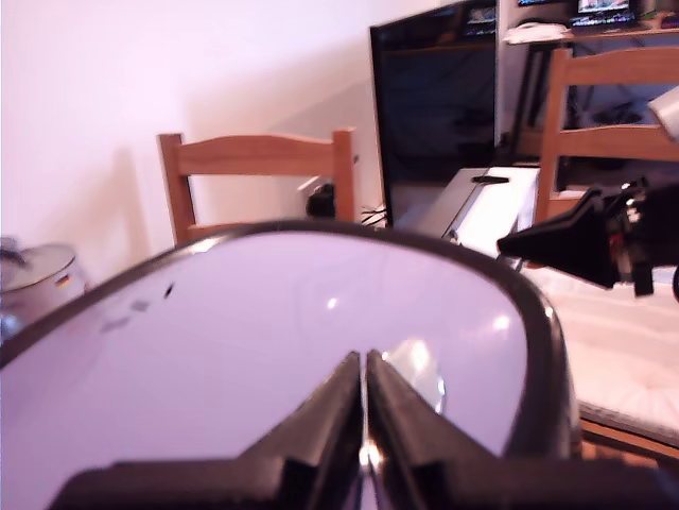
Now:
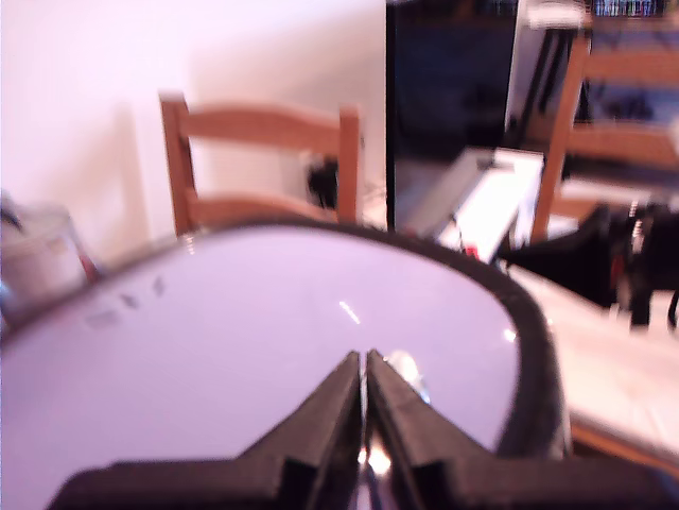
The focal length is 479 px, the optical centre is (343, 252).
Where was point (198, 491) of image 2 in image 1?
on the gripper
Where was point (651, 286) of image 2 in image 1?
[652, 258]
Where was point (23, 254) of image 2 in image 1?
[31, 288]
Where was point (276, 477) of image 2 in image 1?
on the gripper
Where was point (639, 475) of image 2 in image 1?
on the gripper
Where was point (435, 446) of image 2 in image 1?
on the gripper
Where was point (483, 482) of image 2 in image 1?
on the gripper
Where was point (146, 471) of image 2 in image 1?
on the gripper
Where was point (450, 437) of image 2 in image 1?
on the gripper
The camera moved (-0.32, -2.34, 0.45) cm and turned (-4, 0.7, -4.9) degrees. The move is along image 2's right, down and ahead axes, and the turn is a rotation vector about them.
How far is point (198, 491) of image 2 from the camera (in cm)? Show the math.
Match in image 1: it moves with the camera, so can't triangulate
Estimated depth ≈ 5.4 cm
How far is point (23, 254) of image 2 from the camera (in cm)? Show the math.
Match in image 1: (31, 288)
Lens distortion: small
Without the rotation = (31, 288) rotated by (4, -0.7, 4.9) degrees = (22, 227)
Disparity in y = 227 - 254 = -27 px
Pixels from centre = 227 - 252 = -25 px
Depth = (focal length · move down - pixels from centre · move ahead) / disparity = (479 · (-2.34) - (-25) · 0.45) / (-27) = (-1120.86 - (-11.25)) / (-27) = -1109.61 / (-27) = 41.1 cm
